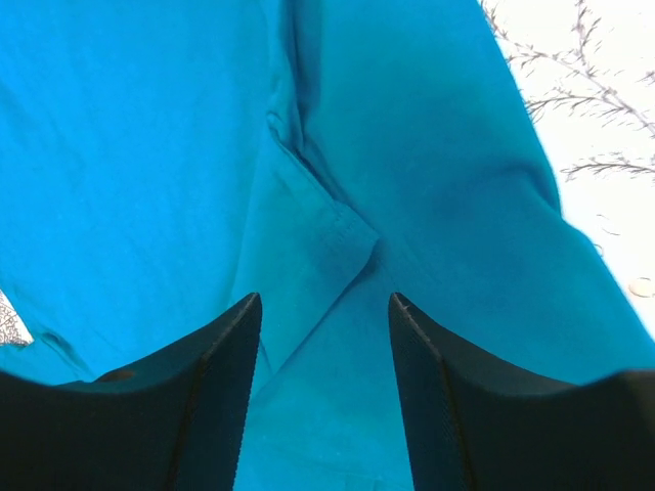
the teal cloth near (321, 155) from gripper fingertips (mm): 65
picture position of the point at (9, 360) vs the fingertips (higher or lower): lower
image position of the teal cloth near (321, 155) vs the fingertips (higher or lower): higher
